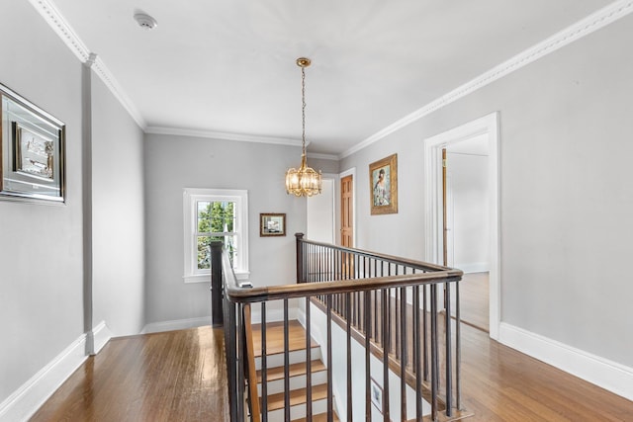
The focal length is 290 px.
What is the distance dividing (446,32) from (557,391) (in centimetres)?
268

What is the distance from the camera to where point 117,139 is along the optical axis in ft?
9.98

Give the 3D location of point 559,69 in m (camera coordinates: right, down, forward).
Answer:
(1.92, -1.12, 2.29)

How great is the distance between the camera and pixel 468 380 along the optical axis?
2.16 meters

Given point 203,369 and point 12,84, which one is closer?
point 12,84

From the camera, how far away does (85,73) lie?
7.88ft

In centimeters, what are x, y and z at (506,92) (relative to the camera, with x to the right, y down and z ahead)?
(177, -110, 269)

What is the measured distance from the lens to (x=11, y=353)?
4.91 ft

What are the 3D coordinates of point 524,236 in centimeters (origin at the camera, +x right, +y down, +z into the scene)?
(183, 23, 255)

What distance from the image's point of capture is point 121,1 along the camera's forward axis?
1.85 metres

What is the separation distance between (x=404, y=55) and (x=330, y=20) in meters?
0.79

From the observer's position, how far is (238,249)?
4.76m

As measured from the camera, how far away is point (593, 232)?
209 cm

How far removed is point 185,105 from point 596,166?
402 centimetres

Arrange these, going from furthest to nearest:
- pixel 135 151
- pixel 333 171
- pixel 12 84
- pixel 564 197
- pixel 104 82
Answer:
pixel 333 171
pixel 135 151
pixel 104 82
pixel 564 197
pixel 12 84

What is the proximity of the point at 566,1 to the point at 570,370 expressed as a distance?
2.60 m

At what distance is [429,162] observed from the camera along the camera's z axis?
11.8ft

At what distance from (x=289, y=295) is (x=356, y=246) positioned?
4056 millimetres

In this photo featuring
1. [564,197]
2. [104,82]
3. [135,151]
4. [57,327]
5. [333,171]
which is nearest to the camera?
[57,327]

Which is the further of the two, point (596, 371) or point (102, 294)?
point (102, 294)

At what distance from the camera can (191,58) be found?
2.51 m

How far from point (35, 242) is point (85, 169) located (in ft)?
2.79

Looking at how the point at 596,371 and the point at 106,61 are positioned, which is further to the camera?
the point at 106,61
